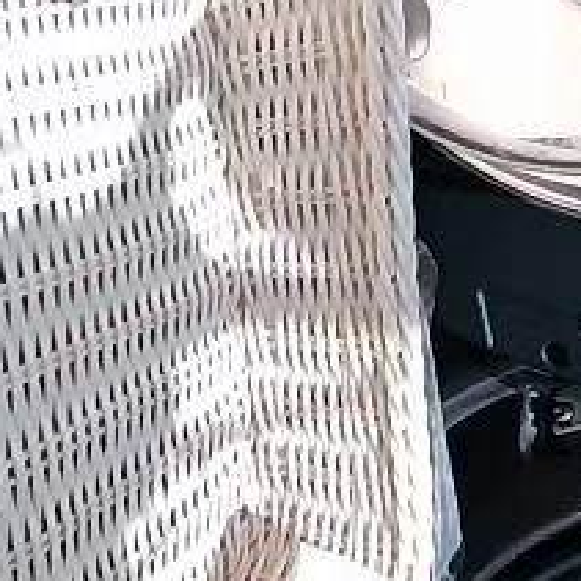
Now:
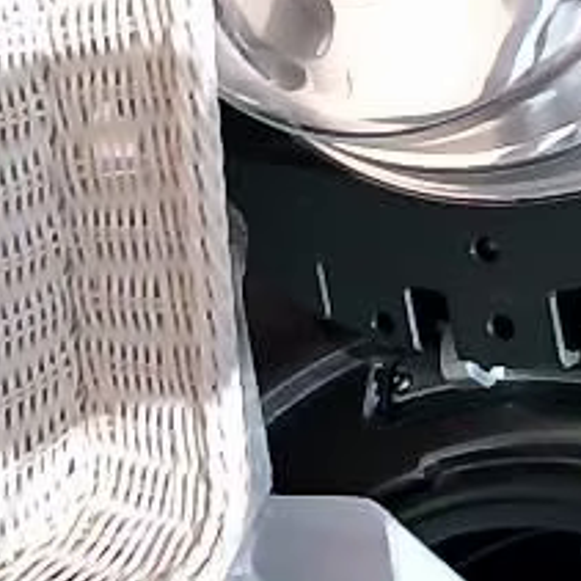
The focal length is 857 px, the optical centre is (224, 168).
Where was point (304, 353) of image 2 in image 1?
[453, 382]
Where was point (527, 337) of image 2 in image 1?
out of view
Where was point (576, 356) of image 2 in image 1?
out of view
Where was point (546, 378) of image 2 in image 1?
out of view
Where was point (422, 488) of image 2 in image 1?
out of view
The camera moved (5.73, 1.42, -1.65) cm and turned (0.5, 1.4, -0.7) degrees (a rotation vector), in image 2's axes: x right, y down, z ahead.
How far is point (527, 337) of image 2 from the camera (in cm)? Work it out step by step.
Same point in image 1: out of view, so can't triangulate
Depth ≈ 33.5 cm
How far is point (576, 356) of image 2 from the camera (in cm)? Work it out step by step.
Same point in image 1: out of view, so can't triangulate
Depth ≈ 32.9 cm
